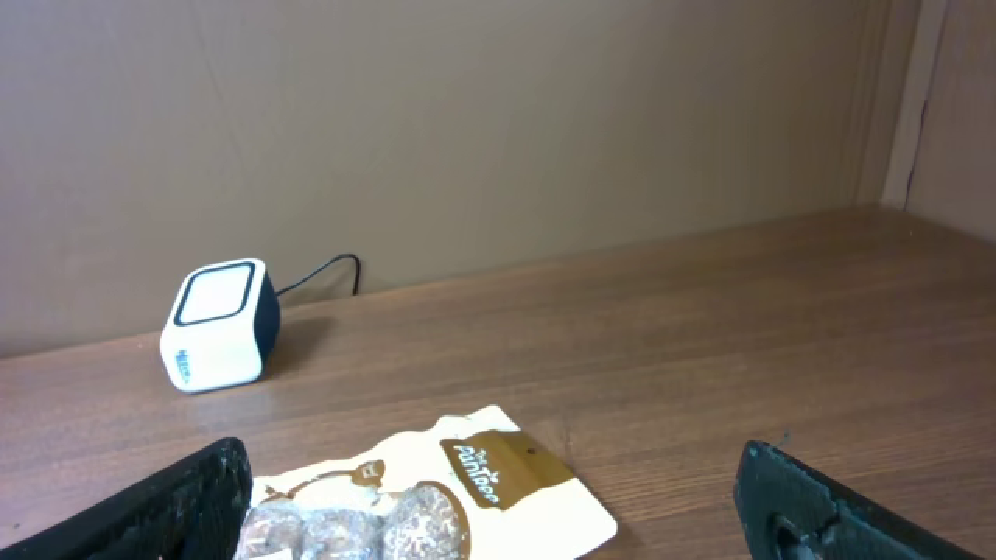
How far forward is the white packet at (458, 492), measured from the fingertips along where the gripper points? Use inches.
about 5.6 in
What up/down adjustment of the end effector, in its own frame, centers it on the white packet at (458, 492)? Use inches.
6.4 in down
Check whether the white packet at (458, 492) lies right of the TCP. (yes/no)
no
